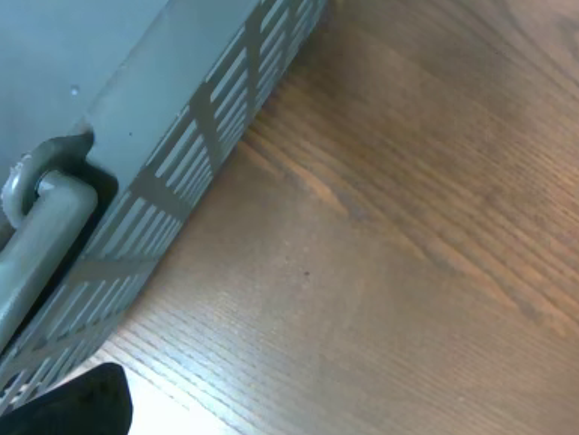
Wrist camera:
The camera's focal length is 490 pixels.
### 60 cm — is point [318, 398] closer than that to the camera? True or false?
true

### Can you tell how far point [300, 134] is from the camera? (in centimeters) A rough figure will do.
39

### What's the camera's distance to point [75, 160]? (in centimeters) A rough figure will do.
16

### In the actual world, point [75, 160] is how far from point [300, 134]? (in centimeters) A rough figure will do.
25

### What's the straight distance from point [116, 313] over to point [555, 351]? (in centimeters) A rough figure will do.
33

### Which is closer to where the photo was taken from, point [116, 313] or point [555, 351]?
point [116, 313]

